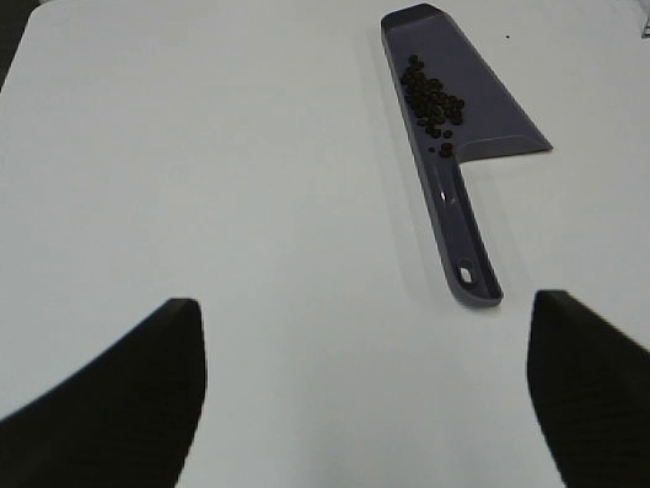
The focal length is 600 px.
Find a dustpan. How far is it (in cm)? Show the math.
Position in the image: (488, 119)
Endpoints: (417, 166), (540, 132)
Size in the image = √((540 - 417)² + (166 - 132)²) = 128 px
True size ≈ 11.4 cm
Depth = focal length × true size / size in the image = 600 × 11.4 / 128 = 53.4 cm
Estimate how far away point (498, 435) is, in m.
0.37
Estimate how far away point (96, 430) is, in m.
0.07
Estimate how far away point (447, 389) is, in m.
0.38
